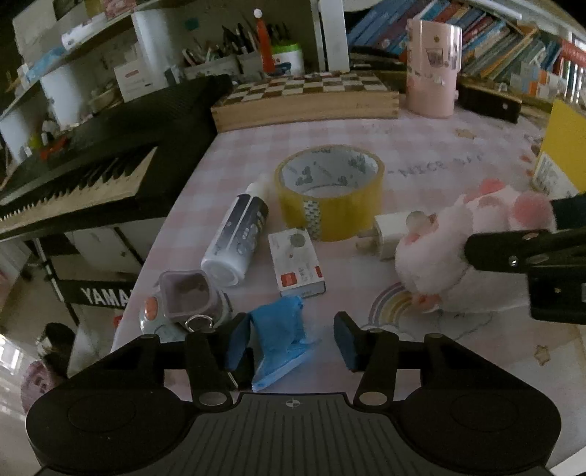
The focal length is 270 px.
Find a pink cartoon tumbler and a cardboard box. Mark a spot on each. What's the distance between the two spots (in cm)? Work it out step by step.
Pink cartoon tumbler: at (434, 58), depth ≈ 29.0 cm
Cardboard box: at (297, 271), depth ≈ 18.5 cm
Offset in the image plane ≈ 36.3 cm
Depth offset = 29.0 - 18.5 = 10.5 cm
Distance = √(offset in the image plane² + depth offset²) = √(36.3² + 10.5²) = 37.8 cm
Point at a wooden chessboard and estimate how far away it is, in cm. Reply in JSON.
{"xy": [320, 96], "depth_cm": 35.0}
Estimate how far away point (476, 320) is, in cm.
15.3
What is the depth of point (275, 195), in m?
0.264
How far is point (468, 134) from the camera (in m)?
0.321
